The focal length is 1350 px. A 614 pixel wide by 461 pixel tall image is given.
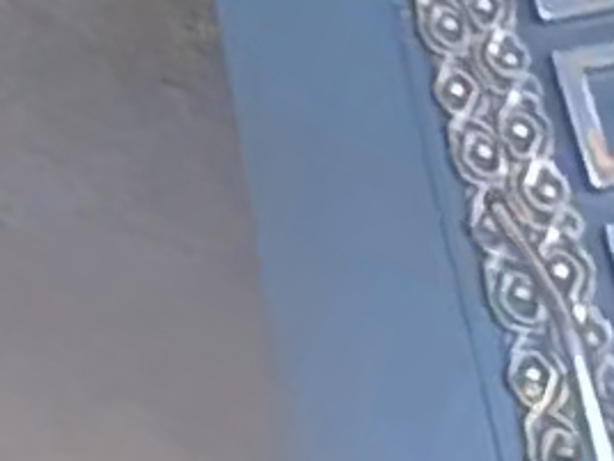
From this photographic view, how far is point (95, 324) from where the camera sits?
1.624 m

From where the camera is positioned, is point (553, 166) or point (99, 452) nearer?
point (553, 166)

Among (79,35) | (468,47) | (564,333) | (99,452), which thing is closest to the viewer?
(564,333)

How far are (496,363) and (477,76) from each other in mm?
177

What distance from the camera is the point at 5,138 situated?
1769 mm

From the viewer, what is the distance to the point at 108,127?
5.747ft

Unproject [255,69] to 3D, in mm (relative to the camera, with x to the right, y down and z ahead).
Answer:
(-33, -105, 888)

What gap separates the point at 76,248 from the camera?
1668 millimetres

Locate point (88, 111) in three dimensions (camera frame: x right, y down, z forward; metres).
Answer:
(-0.281, -0.155, 1.771)

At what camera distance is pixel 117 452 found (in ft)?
5.100

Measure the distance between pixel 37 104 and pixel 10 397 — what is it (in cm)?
40.1

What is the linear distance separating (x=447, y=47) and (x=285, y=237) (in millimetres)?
165

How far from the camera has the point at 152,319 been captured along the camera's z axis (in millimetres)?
1606

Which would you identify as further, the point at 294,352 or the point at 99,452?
the point at 99,452

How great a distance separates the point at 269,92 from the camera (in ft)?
2.905

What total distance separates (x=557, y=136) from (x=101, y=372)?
92.2cm

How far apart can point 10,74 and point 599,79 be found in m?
1.170

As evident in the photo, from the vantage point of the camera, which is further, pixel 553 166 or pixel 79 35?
pixel 79 35

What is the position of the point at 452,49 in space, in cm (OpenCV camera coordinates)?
(8.8, -11.0, 81.2)

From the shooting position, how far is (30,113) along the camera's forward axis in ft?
5.852

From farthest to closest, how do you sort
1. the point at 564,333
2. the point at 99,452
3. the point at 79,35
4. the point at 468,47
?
the point at 79,35 > the point at 99,452 > the point at 468,47 > the point at 564,333

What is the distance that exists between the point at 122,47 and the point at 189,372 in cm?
48.2

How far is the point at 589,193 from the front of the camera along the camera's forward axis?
0.764 m
